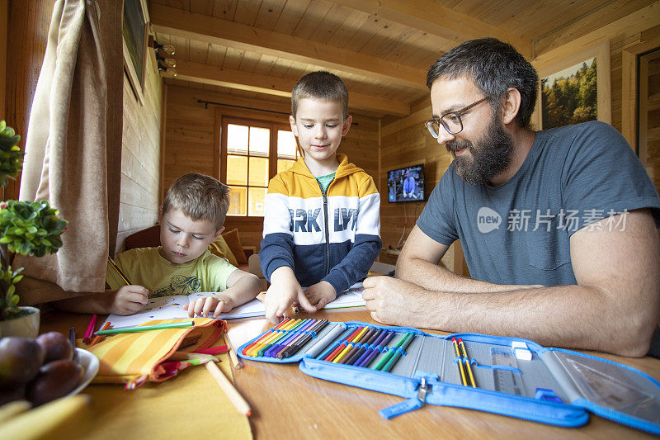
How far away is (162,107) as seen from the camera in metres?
4.62

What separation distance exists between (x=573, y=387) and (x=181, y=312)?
75cm

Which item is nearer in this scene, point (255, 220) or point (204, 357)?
point (204, 357)

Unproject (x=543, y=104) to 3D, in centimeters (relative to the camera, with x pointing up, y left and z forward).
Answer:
(115, -213, 337)

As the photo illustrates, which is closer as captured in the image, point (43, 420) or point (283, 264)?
point (43, 420)

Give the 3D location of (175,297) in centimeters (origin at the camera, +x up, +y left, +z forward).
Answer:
(-22, 45, 97)

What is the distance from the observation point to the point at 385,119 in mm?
6191

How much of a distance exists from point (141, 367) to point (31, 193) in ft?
1.61

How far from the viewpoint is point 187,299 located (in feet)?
3.10

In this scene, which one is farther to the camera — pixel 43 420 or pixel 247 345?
pixel 247 345

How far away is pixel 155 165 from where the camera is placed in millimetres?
4016

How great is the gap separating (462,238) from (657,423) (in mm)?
875

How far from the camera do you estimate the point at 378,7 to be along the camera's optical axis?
2.67m

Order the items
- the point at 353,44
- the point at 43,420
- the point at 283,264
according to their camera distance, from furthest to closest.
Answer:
the point at 353,44, the point at 283,264, the point at 43,420

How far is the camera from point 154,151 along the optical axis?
3.87m

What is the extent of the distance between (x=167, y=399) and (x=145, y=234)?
1.92 meters

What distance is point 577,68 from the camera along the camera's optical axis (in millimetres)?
3139

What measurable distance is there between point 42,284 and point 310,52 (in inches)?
142

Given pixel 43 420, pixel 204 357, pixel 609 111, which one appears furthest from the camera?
pixel 609 111

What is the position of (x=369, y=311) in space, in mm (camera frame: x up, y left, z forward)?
(-233, -100, 858)

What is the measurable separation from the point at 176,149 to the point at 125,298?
460cm

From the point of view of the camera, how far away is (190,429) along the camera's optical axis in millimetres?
348

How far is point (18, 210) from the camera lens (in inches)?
15.6
